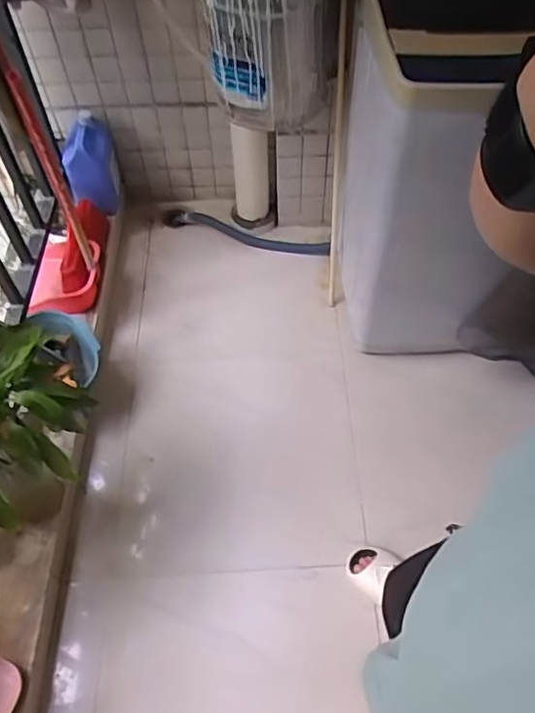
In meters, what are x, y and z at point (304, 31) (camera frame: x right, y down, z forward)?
(0.075, -0.653, 1.158)

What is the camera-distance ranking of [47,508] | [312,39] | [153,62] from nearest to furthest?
1. [312,39]
2. [47,508]
3. [153,62]

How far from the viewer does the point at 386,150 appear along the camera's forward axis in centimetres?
109.8

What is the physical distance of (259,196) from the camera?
1.815 m

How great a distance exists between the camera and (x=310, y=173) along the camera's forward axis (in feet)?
5.682

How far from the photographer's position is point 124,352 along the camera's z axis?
1634 mm

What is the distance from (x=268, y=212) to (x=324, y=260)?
0.241m

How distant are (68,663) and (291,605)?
912 millimetres

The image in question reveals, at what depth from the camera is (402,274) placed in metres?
1.425

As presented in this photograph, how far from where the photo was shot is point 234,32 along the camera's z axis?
1.150 meters

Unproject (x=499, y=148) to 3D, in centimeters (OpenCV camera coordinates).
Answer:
(9.0, -8.1, 22.2)

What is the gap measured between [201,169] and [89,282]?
1.859ft

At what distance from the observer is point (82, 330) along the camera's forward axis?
1.532 meters

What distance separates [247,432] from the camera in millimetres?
1615

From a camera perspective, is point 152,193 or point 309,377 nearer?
point 309,377

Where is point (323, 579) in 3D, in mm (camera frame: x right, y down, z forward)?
(124, 493, 1309)

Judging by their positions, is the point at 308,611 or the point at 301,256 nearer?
the point at 308,611

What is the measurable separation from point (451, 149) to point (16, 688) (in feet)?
4.289

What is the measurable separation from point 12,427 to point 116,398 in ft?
2.156

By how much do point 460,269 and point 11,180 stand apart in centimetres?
113.9

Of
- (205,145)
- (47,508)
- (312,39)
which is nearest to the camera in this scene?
(312,39)

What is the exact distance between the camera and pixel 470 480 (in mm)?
1590

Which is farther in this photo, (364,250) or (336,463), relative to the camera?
(336,463)
